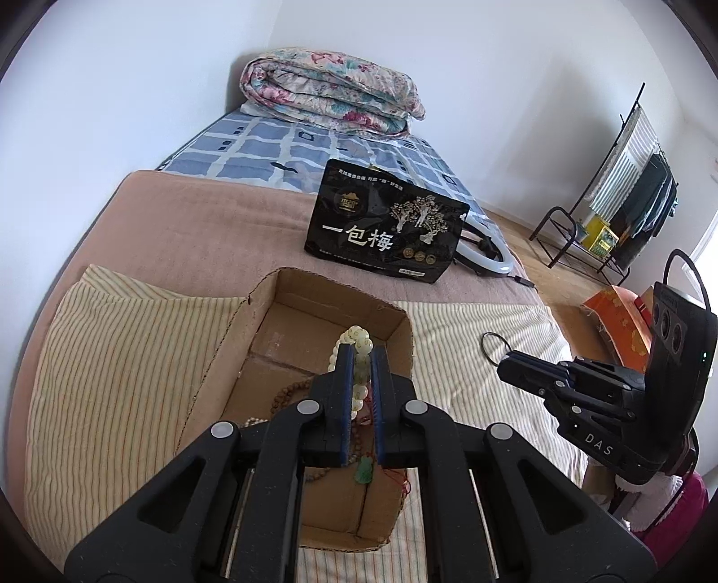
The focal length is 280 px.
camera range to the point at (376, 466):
8.8 inches
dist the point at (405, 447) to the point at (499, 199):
85.8 inches
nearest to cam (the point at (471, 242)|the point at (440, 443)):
The point at (440, 443)
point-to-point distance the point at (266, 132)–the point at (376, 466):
36.9 inches
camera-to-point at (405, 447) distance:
2.6 inches
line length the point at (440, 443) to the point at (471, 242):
25.6 inches
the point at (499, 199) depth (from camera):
72.9 inches
